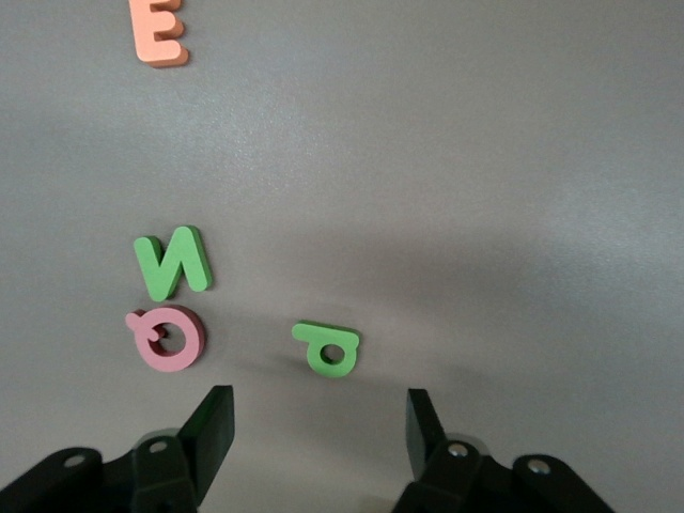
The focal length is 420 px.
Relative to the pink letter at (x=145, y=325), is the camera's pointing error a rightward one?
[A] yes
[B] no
A
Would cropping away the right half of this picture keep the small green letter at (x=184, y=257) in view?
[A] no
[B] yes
B
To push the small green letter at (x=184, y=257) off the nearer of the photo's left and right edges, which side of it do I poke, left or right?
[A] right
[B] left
A
